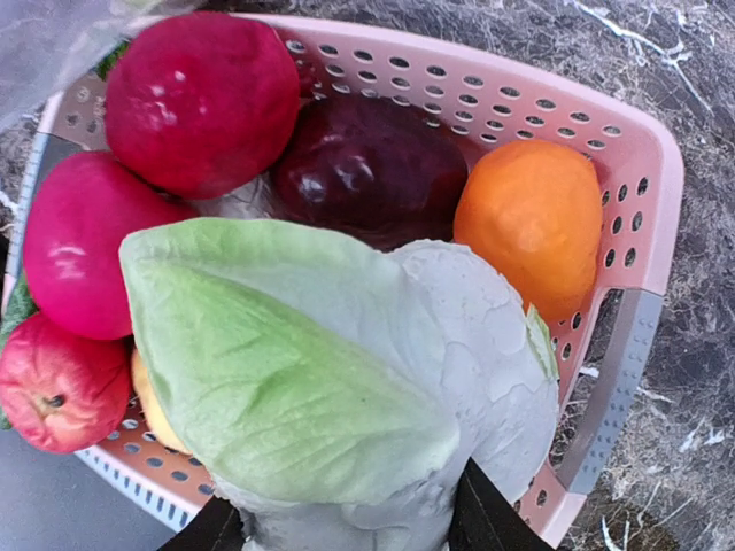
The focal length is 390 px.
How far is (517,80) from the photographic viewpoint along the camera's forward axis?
0.404 feet

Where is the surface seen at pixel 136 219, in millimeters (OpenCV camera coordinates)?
(-74, -19, 116)

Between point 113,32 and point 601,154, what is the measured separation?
24.3 cm

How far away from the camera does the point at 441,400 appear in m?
0.07

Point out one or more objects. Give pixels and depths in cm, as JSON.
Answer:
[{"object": "dark purple ball", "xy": [368, 167], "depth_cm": 14.5}, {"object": "orange ball", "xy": [534, 224], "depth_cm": 12.2}]

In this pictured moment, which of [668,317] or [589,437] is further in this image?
[668,317]

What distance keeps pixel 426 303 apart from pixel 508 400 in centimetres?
3.2

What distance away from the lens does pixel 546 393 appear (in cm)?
9.4

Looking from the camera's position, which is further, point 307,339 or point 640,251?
point 640,251

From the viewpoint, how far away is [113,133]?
10.9cm

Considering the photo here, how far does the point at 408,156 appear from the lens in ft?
0.48

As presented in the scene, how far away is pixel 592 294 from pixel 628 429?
4.43 inches

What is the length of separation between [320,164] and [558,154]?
0.295 feet

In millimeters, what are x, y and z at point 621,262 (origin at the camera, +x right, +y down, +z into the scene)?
(105, -6, 132)

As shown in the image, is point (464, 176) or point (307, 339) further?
point (464, 176)

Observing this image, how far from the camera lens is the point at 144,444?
162mm

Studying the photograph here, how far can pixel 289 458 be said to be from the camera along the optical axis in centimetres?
5.9

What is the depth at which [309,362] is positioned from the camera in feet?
0.20
